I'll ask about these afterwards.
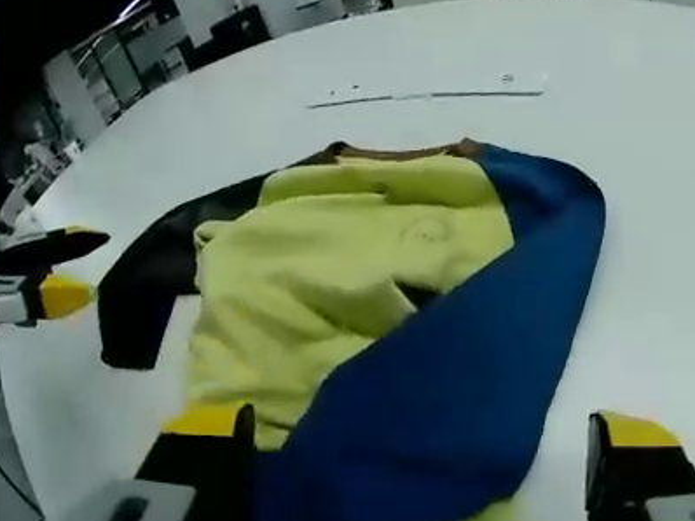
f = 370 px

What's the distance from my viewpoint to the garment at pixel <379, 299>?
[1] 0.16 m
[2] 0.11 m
1
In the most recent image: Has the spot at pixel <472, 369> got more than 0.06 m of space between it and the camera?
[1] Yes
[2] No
1
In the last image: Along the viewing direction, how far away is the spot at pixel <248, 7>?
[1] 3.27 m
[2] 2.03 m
2
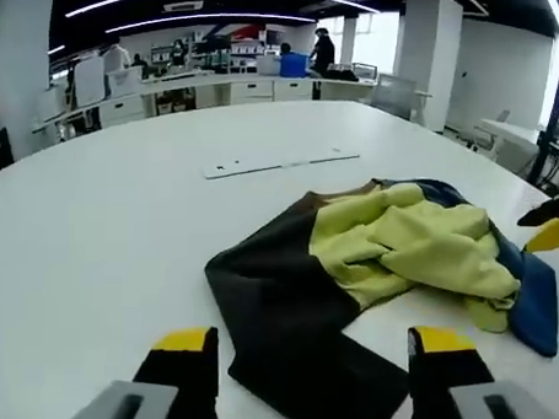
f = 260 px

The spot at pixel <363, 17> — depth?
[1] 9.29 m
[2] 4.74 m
2
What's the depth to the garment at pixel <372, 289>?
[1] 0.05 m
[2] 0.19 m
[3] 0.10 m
2
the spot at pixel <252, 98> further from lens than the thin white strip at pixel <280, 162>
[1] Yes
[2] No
1
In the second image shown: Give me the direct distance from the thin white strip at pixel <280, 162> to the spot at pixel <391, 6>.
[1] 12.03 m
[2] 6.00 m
2
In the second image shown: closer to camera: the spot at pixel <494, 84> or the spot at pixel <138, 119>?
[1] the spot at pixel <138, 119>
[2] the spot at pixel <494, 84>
1
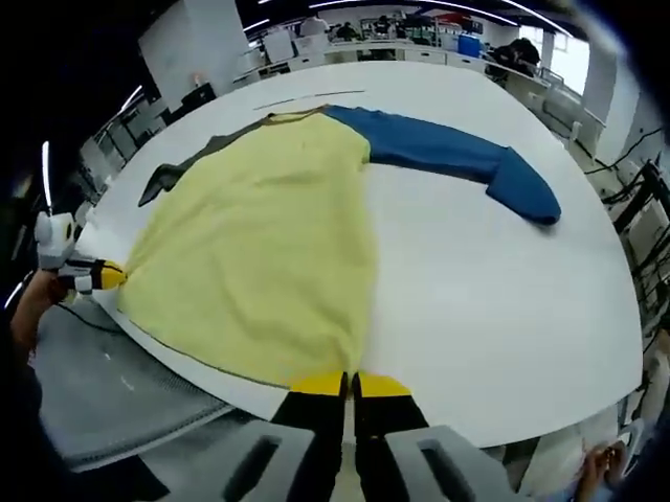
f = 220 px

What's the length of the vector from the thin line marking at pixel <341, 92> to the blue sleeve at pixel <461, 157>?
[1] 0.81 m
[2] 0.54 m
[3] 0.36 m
3
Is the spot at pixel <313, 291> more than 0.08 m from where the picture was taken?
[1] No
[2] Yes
2
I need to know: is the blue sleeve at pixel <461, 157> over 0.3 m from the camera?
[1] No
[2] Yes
1
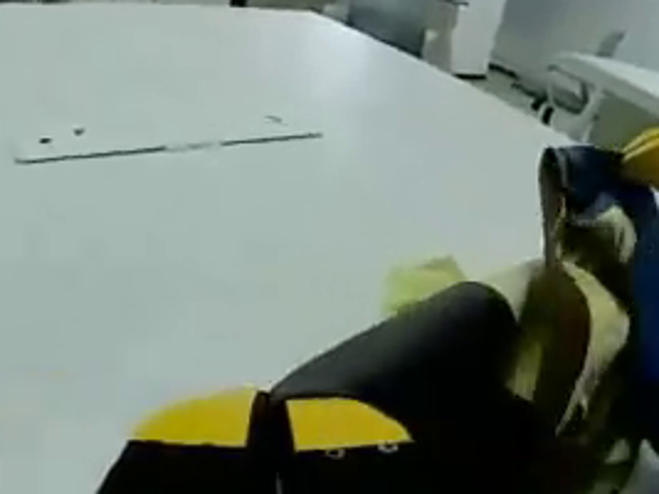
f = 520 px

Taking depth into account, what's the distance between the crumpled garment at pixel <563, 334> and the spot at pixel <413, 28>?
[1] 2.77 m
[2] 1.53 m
1
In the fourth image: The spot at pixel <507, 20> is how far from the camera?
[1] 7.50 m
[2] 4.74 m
2
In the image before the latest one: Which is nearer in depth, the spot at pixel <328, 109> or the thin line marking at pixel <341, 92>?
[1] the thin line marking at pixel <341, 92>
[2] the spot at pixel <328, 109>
2
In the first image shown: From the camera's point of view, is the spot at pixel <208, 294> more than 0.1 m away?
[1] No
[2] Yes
2
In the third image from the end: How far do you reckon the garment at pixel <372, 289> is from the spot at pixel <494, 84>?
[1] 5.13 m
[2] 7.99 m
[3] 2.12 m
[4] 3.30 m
1
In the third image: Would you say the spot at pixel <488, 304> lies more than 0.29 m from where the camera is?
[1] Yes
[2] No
2
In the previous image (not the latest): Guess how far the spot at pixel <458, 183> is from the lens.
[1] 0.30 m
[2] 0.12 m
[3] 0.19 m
3
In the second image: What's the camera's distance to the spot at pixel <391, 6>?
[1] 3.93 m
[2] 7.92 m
1
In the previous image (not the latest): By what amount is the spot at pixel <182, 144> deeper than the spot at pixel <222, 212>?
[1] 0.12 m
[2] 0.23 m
2
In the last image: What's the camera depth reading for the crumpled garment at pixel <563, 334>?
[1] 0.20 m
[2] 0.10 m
1
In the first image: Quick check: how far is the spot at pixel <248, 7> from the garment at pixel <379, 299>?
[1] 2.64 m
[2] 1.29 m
1
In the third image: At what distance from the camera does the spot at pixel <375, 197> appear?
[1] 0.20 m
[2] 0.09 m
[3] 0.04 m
1
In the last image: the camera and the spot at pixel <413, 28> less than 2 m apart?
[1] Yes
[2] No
2
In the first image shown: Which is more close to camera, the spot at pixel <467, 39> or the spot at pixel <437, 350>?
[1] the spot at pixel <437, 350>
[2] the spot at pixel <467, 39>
1
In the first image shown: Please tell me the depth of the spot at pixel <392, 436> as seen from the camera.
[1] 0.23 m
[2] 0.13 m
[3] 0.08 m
2
